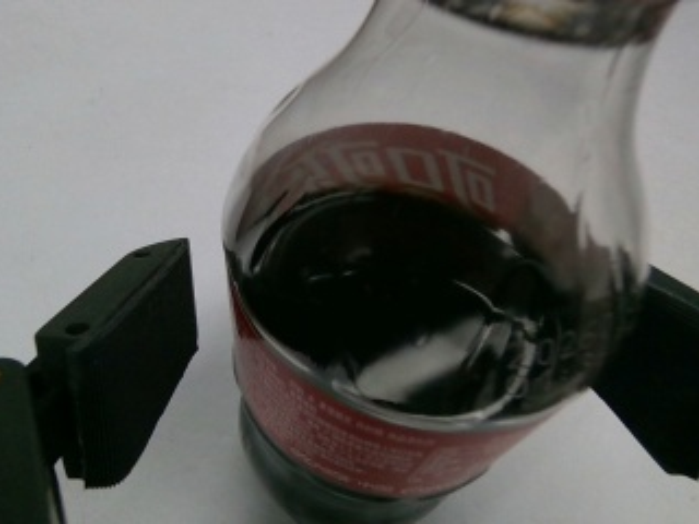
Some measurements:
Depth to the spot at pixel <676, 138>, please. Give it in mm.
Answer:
Around 291 mm.
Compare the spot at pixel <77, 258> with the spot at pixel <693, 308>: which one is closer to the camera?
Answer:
The spot at pixel <693, 308>.
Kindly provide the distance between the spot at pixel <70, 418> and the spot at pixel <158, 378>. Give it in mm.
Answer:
Around 16 mm.
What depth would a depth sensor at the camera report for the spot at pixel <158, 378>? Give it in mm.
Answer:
Around 83 mm.
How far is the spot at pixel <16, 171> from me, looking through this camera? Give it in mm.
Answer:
Around 204 mm.
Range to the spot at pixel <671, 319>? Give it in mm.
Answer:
Around 79 mm.
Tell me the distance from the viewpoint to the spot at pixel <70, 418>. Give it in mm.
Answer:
Around 68 mm.
